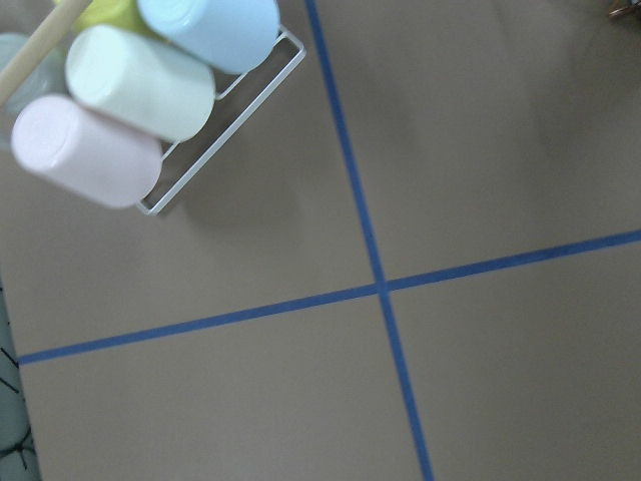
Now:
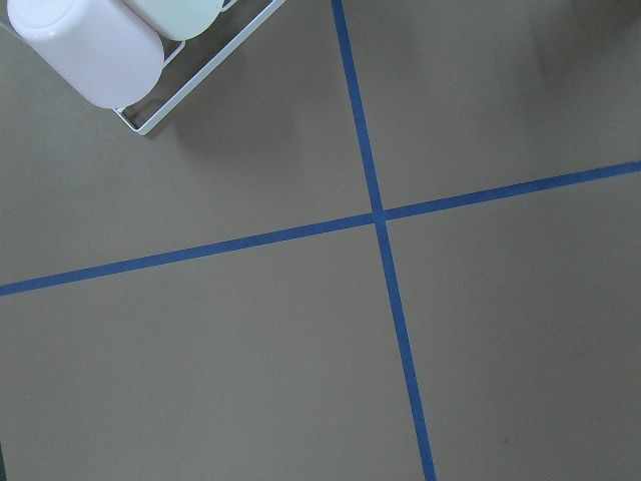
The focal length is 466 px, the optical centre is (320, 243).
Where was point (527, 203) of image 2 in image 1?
[531, 273]
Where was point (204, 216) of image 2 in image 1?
[215, 289]
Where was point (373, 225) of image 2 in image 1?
[376, 296]
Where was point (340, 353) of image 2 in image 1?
[346, 420]
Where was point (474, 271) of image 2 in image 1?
[478, 341]
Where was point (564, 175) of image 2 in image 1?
[570, 244]
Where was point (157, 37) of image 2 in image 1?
[154, 142]
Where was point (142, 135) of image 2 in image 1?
[155, 214]
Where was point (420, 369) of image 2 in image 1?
[425, 438]
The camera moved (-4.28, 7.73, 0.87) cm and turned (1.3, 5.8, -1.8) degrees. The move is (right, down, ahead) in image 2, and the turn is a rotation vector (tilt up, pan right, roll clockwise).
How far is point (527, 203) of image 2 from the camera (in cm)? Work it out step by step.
Same point in image 1: (531, 273)
Lens distortion: small
Corrected for the turn = (531, 273) rotated by (-1.3, -5.8, 1.8) degrees = (476, 288)
Shift in y = 288 − 203 = 85 px
Pixels from centre = 288 − 243 = 45 px
Depth = (focal length × move down − pixels from centre × move ahead) / shift = (466 × 7.73 − 45 × 0.87) / 85 = (3602.18 − 39.15) / 85 = 3563.03 / 85 = 41.9 cm
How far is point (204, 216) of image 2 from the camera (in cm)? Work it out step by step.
Same point in image 1: (215, 289)
Lens distortion: small
Corrected for the turn = (215, 289) rotated by (-1.3, -5.8, 1.8) degrees = (162, 297)
Shift in y = 297 − 216 = 81 px
Pixels from centre = 297 − 243 = 54 px
Depth = (focal length × move down − pixels from centre × move ahead) / shift = (466 × 7.73 − 54 × 0.87) / 81 = (3602.18 − 46.98) / 81 = 3555.2 / 81 = 43.9 cm
